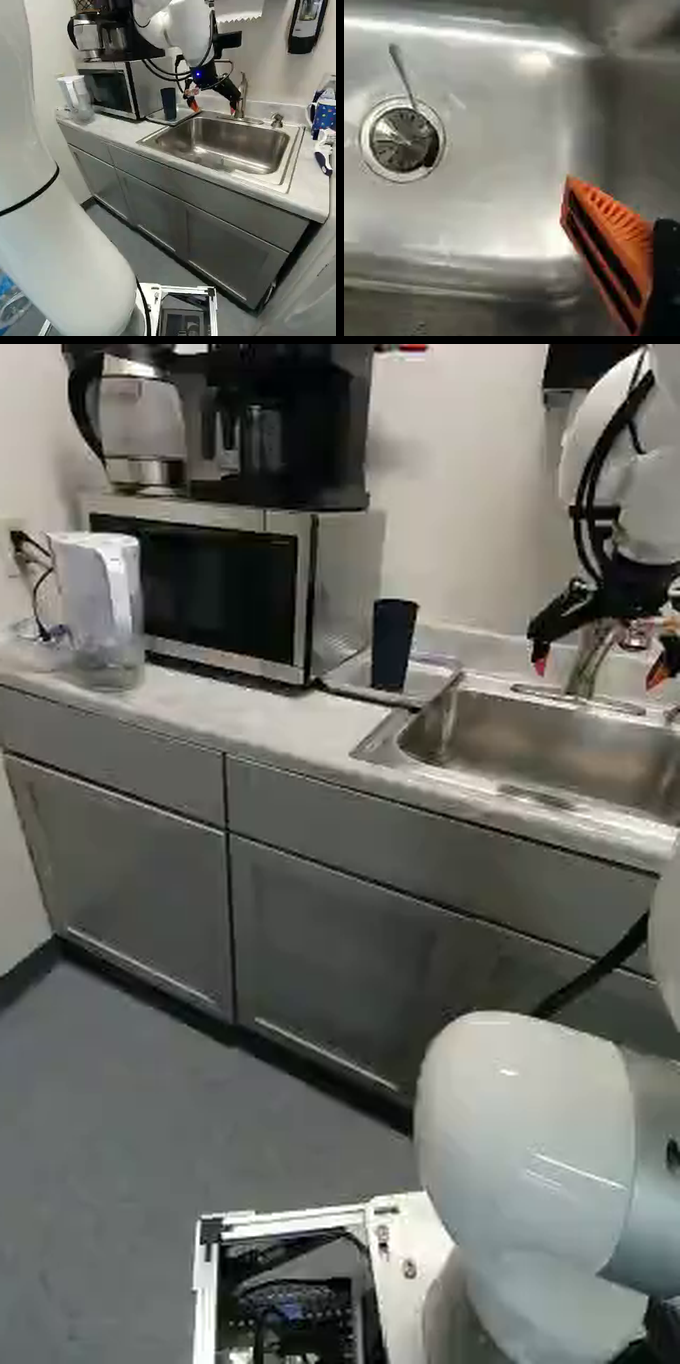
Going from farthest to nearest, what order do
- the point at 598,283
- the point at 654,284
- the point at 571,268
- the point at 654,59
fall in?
the point at 571,268 → the point at 654,59 → the point at 598,283 → the point at 654,284

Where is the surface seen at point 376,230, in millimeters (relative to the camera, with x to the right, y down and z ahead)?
(-169, 80, 501)

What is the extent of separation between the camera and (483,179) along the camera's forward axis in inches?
21.29

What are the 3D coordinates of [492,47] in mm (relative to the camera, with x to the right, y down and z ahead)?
(-25, -163, 540)

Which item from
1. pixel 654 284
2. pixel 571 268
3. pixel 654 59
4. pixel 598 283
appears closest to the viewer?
pixel 654 284

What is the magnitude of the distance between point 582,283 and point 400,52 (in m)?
0.356

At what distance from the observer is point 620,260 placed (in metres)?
0.154

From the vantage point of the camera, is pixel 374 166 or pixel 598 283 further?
pixel 374 166

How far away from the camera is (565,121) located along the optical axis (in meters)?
0.562

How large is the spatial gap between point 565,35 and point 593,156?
0.161m

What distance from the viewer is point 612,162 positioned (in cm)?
54.2

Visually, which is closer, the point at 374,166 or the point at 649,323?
the point at 649,323

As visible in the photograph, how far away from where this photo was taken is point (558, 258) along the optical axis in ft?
1.798

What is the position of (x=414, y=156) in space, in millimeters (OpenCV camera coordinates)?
(-126, -14, 520)

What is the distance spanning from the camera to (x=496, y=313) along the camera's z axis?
476 millimetres

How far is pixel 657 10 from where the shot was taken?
45.4 cm

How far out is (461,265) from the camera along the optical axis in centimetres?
52.2

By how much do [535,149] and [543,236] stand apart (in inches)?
4.26

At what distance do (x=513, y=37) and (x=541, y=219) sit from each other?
0.788 feet

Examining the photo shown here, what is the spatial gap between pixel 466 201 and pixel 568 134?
159 millimetres

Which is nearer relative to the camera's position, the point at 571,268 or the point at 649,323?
the point at 649,323

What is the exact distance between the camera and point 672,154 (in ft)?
1.481

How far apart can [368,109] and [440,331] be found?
0.272 metres
